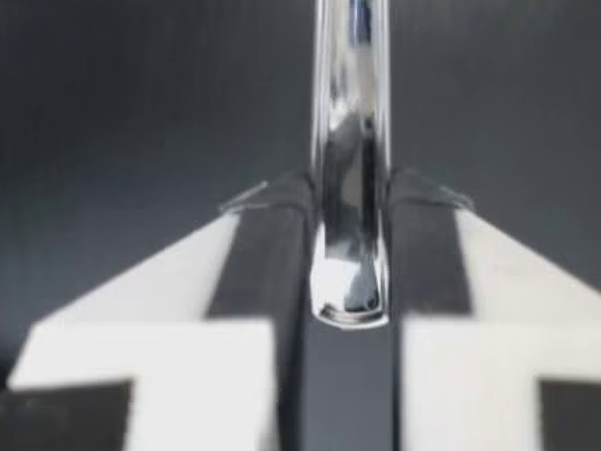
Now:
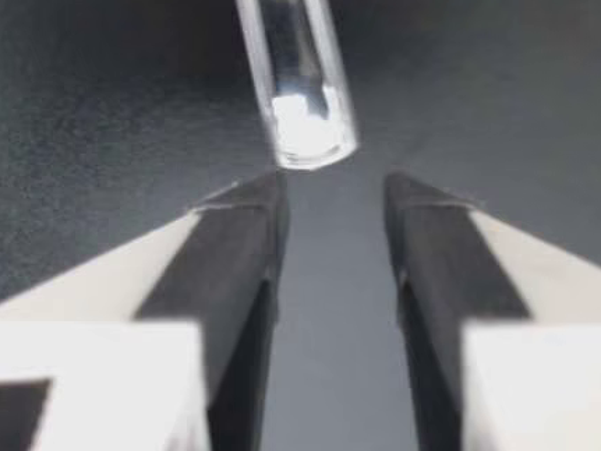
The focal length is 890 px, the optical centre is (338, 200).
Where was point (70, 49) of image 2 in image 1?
[29, 40]
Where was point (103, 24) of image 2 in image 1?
[55, 20]
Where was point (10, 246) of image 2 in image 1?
out of view
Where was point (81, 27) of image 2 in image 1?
[38, 23]
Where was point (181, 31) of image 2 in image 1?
[113, 26]
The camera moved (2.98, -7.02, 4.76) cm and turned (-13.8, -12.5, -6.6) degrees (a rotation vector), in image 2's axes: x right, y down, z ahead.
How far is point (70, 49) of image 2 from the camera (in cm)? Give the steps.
Match in image 1: (29, 40)
Lens distortion: small
Corrected for the turn = (29, 40) rotated by (13.8, 12.5, 6.6) degrees = (252, -208)
Disparity in y = -208 - 49 = -257 px
Pixels from centre = -208 - 200 = -408 px
Depth = (focal length × move down - pixels from centre × move ahead) / disparity = (890 × (-7.02) - (-408) × 4.76) / (-257) = (-6247.8 - (-1942.08)) / (-257) = -4305.72 / (-257) = 16.8 cm
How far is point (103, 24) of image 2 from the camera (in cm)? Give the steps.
Match in image 1: (55, 20)
Lens distortion: small
Corrected for the turn = (55, 20) rotated by (13.8, 12.5, 6.6) degrees = (279, -229)
Disparity in y = -229 - 24 = -253 px
Pixels from centre = -229 - 200 = -429 px
Depth = (focal length × move down - pixels from centre × move ahead) / disparity = (890 × (-7.02) - (-429) × 4.76) / (-253) = (-6247.8 - (-2042.04)) / (-253) = -4205.76 / (-253) = 16.6 cm
